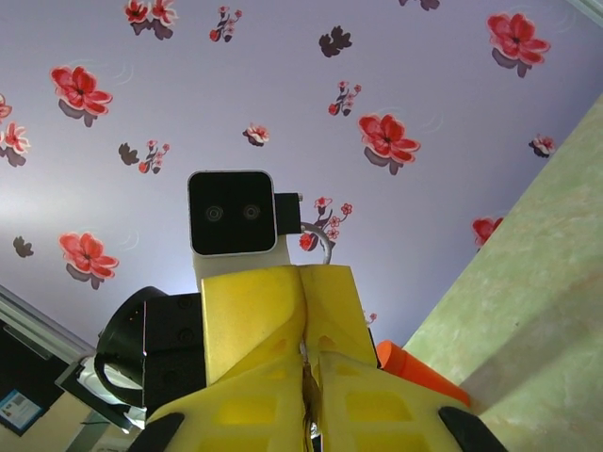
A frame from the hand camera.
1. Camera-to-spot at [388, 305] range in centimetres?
Around 67.8 centimeters.
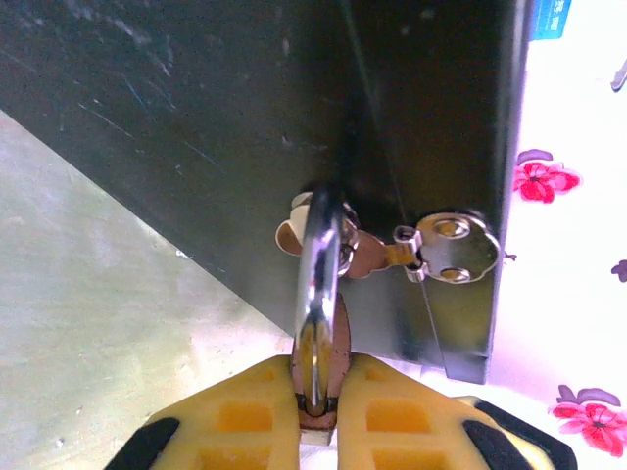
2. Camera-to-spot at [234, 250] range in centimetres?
Around 9.7 centimeters.
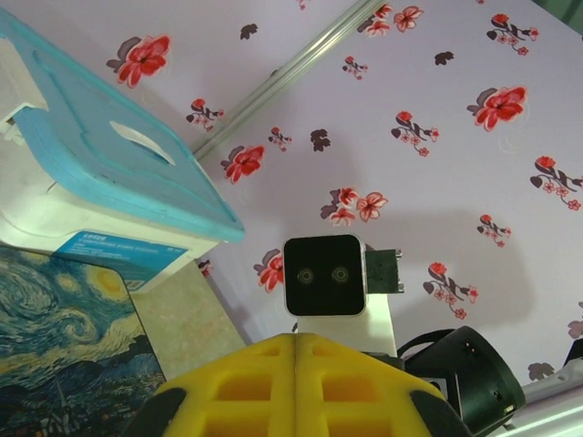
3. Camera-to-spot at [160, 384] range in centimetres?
Around 31.5 centimeters.
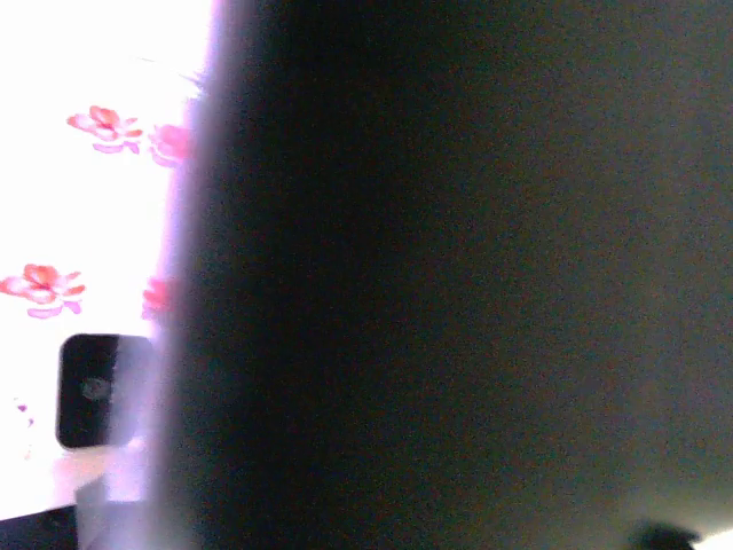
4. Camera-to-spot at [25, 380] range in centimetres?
Around 62.0 centimeters.
